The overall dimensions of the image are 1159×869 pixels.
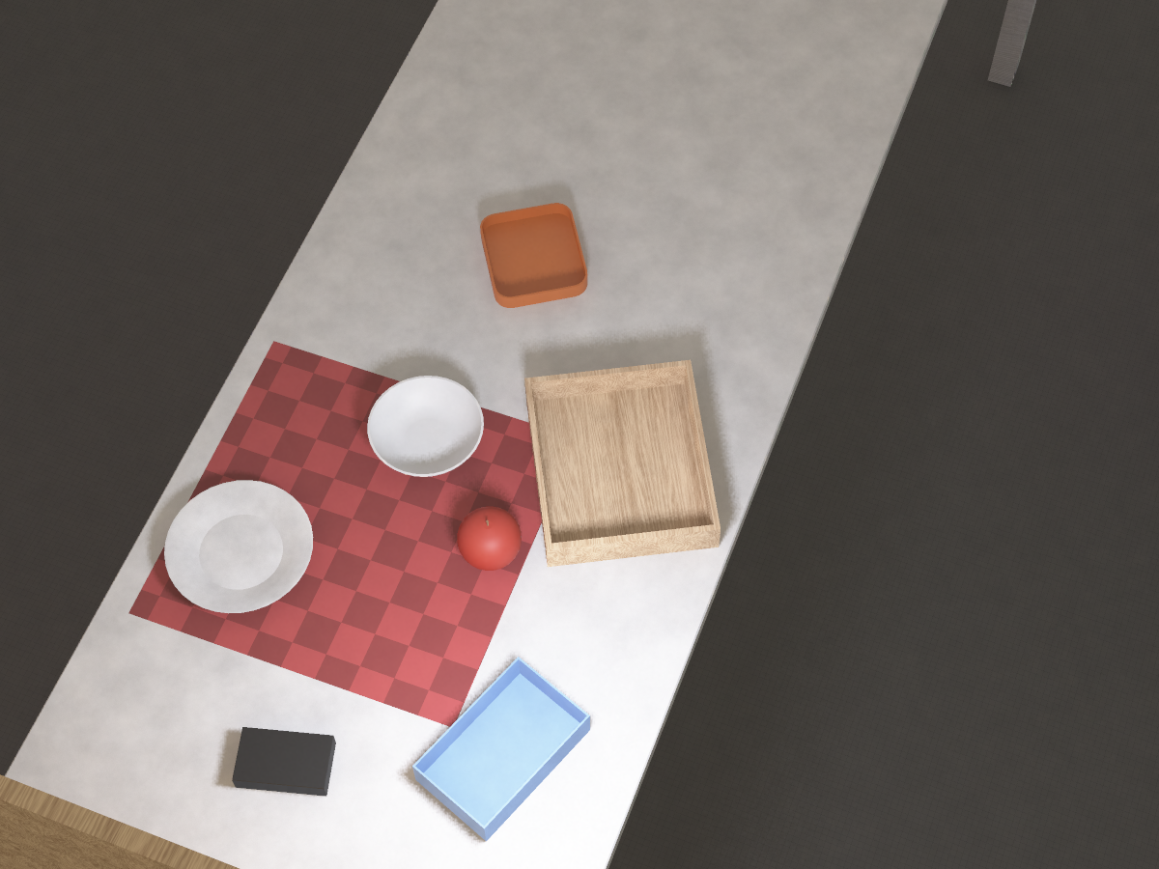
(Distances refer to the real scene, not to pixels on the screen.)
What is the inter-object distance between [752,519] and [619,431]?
941 mm

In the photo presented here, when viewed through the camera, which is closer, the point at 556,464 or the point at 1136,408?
the point at 556,464

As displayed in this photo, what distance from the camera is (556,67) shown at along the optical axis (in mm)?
2794

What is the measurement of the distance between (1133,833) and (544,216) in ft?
4.538

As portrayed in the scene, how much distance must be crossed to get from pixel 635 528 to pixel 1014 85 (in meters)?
1.822

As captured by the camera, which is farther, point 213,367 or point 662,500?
point 213,367

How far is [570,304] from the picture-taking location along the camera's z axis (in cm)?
259.3

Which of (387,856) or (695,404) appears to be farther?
(695,404)

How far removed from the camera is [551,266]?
2620 mm

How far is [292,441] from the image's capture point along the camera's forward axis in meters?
2.494

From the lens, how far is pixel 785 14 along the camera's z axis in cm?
283.8

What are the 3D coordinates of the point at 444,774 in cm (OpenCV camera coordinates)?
(-15.6, 39.4, 226.8)

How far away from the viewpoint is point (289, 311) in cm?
259.3

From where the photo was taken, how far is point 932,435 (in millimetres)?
3465

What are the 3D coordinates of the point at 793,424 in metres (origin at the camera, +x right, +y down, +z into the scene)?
(0.380, -0.018, 3.480)

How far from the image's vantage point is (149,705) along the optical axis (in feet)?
7.607

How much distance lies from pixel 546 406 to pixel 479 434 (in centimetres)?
10.8
